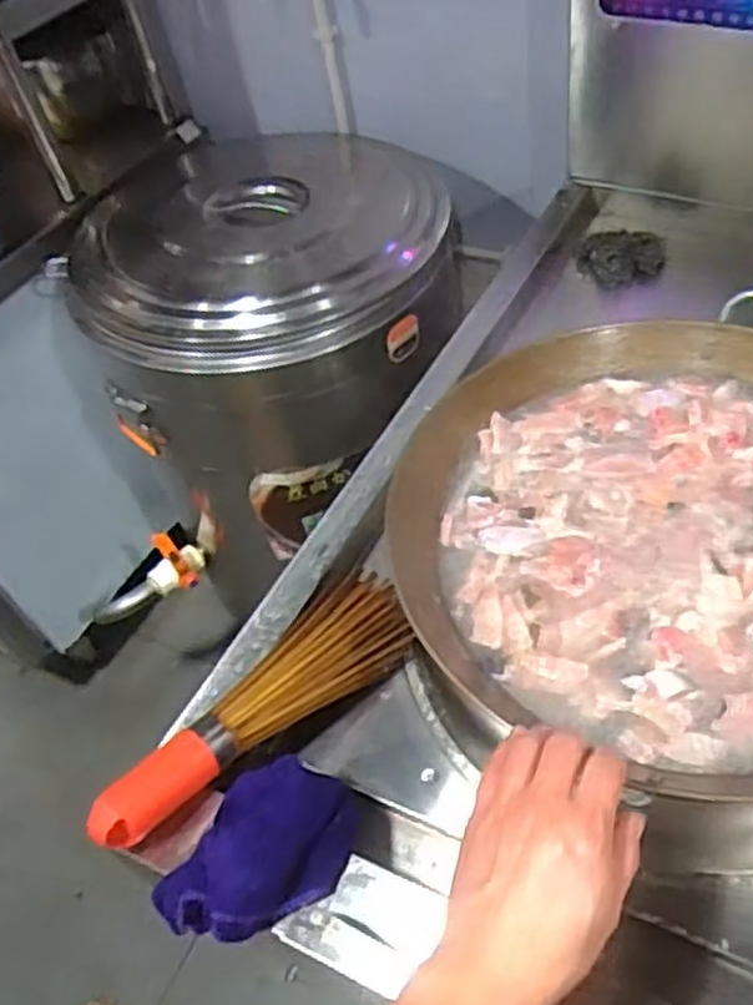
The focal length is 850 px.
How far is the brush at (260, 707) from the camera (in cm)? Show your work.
Opposite edges: (86, 818), (400, 604)
Actual size across the line of sight: about 32.6 cm
Apparent size = sqrt((400 - 86)^2 + (818 - 604)^2) = 380 px
Distance = focal length * actual size / apparent size = 850 * 32.6 / 380 = 72.9 cm
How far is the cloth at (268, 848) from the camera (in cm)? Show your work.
Opposite edges: (299, 761), (172, 932)
Actual size across the line of sight: about 15.8 cm
Apparent size = sqrt((299 - 172)^2 + (932 - 761)^2) = 213 px
Distance = focal length * actual size / apparent size = 850 * 15.8 / 213 = 63.1 cm
